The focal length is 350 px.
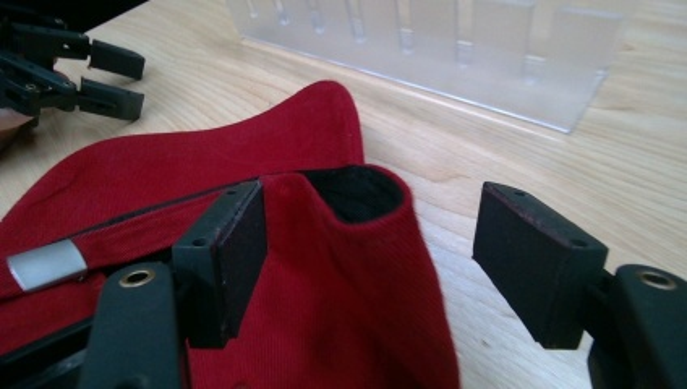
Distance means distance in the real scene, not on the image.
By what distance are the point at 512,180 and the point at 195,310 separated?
0.167 m

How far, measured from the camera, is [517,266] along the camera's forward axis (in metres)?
0.082

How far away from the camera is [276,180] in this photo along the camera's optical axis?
17.2 centimetres

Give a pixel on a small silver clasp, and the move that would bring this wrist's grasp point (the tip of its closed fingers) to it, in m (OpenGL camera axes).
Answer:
(46, 265), offset (-0.152, -0.031, -0.059)

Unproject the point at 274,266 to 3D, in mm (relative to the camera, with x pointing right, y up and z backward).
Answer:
(-31, -34, -167)

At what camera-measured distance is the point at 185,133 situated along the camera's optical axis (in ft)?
0.786

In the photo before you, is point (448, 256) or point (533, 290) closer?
point (533, 290)

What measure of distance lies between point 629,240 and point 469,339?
0.085 metres

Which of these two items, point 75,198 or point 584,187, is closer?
point 584,187

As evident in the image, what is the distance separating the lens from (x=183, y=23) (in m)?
0.387

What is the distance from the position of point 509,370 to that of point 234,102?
0.803 ft

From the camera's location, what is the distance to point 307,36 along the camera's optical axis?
27.8 cm

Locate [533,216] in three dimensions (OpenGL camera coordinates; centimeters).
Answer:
(4.4, -0.5, -7.8)

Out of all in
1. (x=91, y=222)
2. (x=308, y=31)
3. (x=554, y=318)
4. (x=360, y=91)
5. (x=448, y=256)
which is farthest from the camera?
(x=308, y=31)

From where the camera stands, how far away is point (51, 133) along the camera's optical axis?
0.291m

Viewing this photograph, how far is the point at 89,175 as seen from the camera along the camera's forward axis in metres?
0.221

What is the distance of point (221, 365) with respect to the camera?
13.4cm
